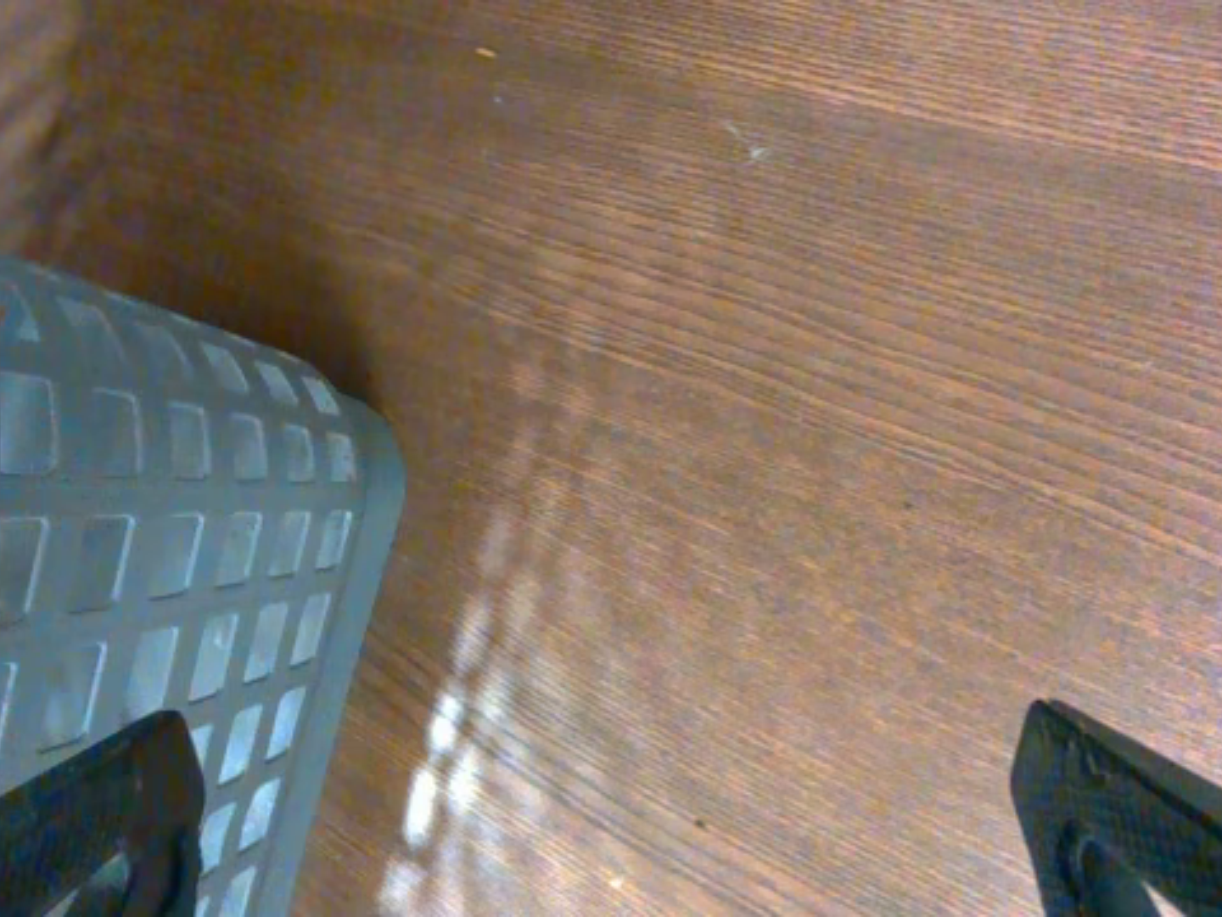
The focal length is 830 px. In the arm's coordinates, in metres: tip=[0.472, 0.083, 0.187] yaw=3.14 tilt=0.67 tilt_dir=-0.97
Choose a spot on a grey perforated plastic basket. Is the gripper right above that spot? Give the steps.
Grey perforated plastic basket: at (98, 485)
Spot straight below the gripper: (851, 609)
Gap right in the picture ≈ -0.153 m
Gap up in the picture ≈ 0.036 m
Picture right, in the arm's axes = (cos(yaw), sin(yaw)) = (cos(3.14), sin(3.14)) = (-1.000, 0.002)
Picture up, in the arm's axes = (-sin(yaw), cos(yaw)) = (-0.002, -1.000)
Move = gap right × picture right + gap up × picture up = -0.153 × (-1.000, 0.002) + 0.036 × (-0.002, -1.000) = (0.153, -0.036) m
New position = tip + move = (0.472, 0.083) + (0.153, -0.036) = (0.625, 0.047) m
Distance to move = √(0.153² + (-0.036)²) = 0.157 m
Lined up (within 0.02 m)? 0.157 ≥ 0.02, so no
